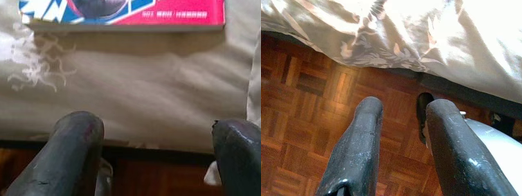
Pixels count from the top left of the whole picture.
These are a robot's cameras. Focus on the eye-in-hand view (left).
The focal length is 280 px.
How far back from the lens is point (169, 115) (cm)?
Roughly 23.6 cm.
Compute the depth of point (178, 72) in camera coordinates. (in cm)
Roughly 21.9 cm.
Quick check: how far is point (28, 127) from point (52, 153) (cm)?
Roughly 20.4 cm.
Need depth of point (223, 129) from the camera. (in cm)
Roughly 9.2 cm.
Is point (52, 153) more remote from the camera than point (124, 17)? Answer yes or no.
No.
